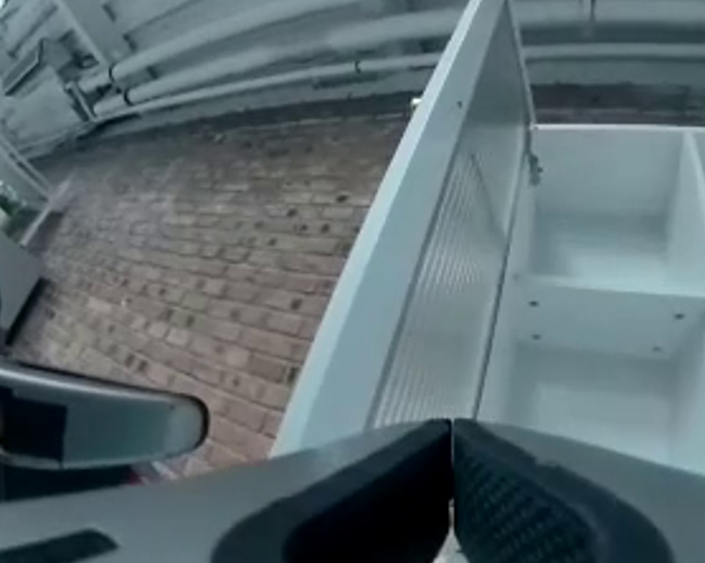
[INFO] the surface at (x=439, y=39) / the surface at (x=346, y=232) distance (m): 0.736
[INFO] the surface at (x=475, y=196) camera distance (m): 0.317
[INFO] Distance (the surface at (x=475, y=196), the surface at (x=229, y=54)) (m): 1.706
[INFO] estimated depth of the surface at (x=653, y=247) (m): 0.590
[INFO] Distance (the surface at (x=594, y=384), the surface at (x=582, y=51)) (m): 0.982
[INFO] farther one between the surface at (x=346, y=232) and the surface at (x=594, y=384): surface at (x=346, y=232)
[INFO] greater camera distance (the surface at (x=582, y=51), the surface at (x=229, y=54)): surface at (x=229, y=54)
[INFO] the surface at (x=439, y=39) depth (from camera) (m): 1.110
